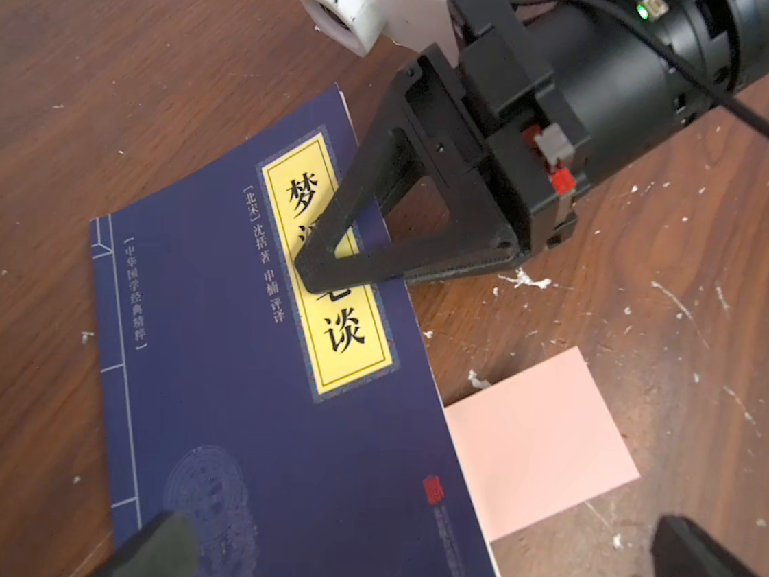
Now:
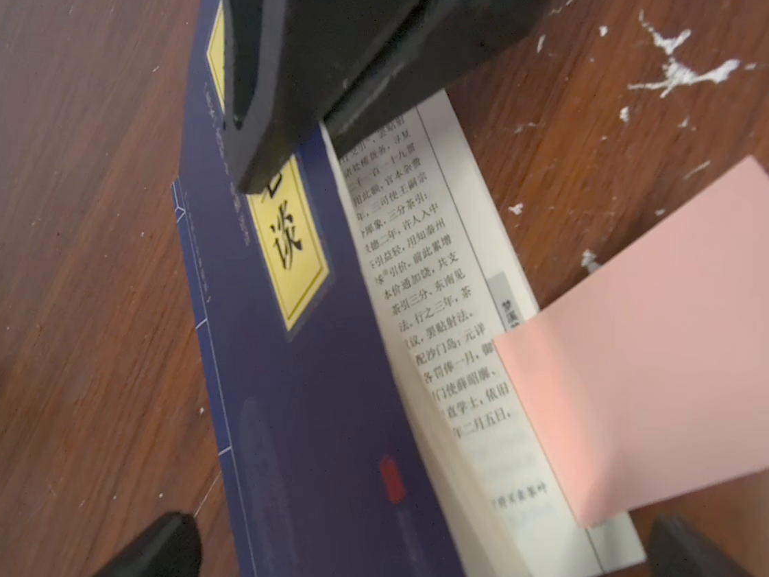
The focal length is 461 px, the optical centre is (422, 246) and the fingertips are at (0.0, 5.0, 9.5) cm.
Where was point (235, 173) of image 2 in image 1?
[301, 275]
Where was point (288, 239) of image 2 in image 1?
[348, 333]
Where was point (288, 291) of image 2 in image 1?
[331, 367]
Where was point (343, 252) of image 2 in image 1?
[414, 357]
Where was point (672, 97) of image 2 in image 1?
[520, 289]
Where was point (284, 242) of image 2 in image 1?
[340, 333]
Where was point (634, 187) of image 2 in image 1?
[500, 336]
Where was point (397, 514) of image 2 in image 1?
[433, 510]
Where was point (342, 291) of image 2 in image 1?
[402, 380]
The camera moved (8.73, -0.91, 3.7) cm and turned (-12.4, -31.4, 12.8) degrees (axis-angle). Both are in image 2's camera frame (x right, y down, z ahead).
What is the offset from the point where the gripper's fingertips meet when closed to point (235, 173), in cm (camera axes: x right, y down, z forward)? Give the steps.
Same point in image 1: (301, 275)
Lens distortion: small
With the camera's turn undone = (301, 275) rotated by (12.4, 31.4, -12.8) degrees = (557, 170)
Parallax in x = 557 − 235 = 322 px
Pixels from centre = 557 − 422 = 135 px
Depth = (focal length × move right − pixels from centre × move ahead) / parallax = (461 × 8.73 − 135 × 3.7) / 322 = (4024.53 − 499.5) / 322 = 3525.03 / 322 = 10.9 cm
Right of the camera = (x − centre x) × depth / focal length = (235 − 422) × 10.9 / 461 = -4.4 cm
Down from the camera = (y − centre y) × depth / focal length = (173 − 246) × 10.9 / 461 = -1.7 cm
From the fingertips = (right, down, depth) − fingertips = (-4.4, -1.7, 10.9) − (0.0, 5.0, 9.5) = (-4.4, -6.7, 1.4) cm
Would the fingertips close on that exact spot? no
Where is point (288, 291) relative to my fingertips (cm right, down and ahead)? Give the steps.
Same point in image 1: (331, 367)
Lens distortion: small
With the camera's turn undone = (331, 367) rotated by (12.4, 31.4, -12.8) degrees = (609, 255)
Parallax in x = 609 − 288 = 321 px
Pixels from centre = 609 − 422 = 187 px
Depth = (focal length × move right − pixels from centre × move ahead) / parallax = (461 × 8.73 − 187 × 3.7) / 321 = (4024.53 − 691.9) / 321 = 3332.63 / 321 = 10.4 cm
Right of the camera = (x − centre x) × depth / focal length = (288 − 422) × 10.4 / 461 = -3.0 cm
Down from the camera = (y − centre y) × depth / focal length = (291 − 246) × 10.4 / 461 = 1.0 cm
From the fingertips = (right, down, depth) − fingertips = (-3.0, 1.0, 10.4) − (0.0, 5.0, 9.5) = (-3.0, -4.0, 0.9) cm
Would the fingertips close on that exact spot? no
